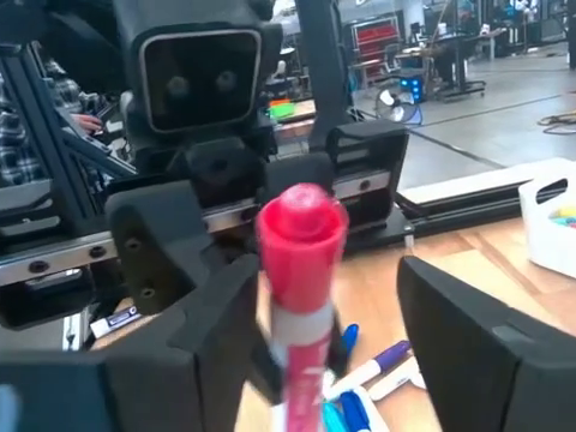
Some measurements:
- Tell me how much farther the gripper must advance to line up with the purple cap at (389,358).
[A] 0.166 m [B] 0.092 m
- A
- Give the lateral move that would center the gripper on the purple cap at (389,358).
[A] 0.073 m to the right [B] 0.073 m to the left
- A
